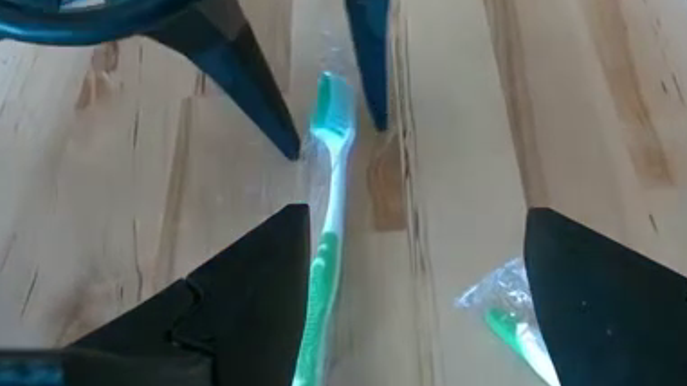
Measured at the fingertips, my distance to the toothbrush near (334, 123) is 11.6 centimeters.
